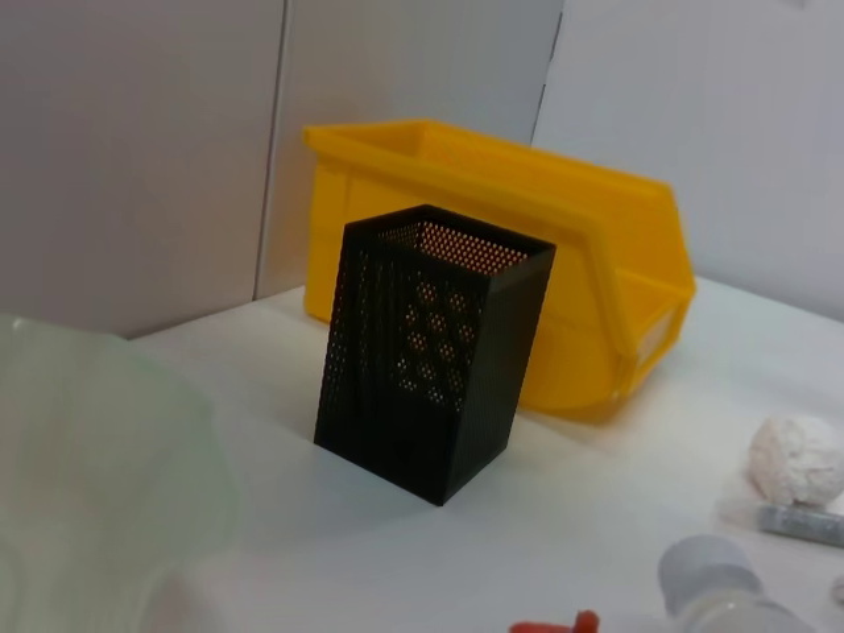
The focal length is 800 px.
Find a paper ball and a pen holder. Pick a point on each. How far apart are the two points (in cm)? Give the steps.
Paper ball: pixel (797, 458), depth ≈ 38.6 cm
Pen holder: pixel (429, 351), depth ≈ 33.2 cm
Offset across the image ≈ 18.4 cm
Depth offset = 38.6 - 33.2 = 5.4 cm
Total distance = sqrt(offset across the image^2 + depth offset^2) = sqrt(18.4^2 + 5.4^2) = 19.2 cm
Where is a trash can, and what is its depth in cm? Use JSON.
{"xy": [579, 290], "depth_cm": 40.7}
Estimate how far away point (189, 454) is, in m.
0.288
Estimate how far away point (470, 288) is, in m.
0.313
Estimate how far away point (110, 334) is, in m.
0.428
